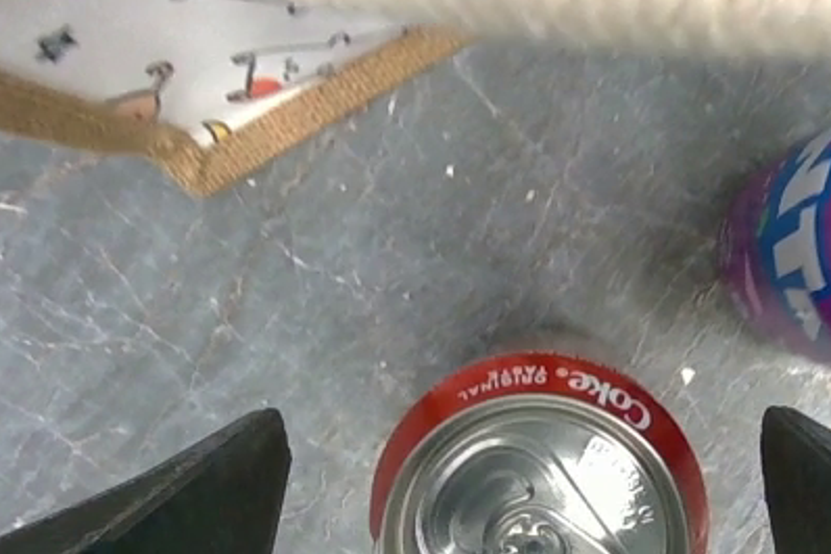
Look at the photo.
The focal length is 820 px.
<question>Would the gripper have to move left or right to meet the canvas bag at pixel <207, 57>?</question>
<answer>left</answer>
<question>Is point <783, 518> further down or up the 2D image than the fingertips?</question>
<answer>down</answer>
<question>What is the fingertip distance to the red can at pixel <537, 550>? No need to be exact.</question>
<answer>1 inch</answer>
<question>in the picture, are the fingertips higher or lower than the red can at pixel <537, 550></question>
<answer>higher</answer>
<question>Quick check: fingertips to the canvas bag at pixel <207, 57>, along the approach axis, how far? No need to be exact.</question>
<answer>4 inches</answer>
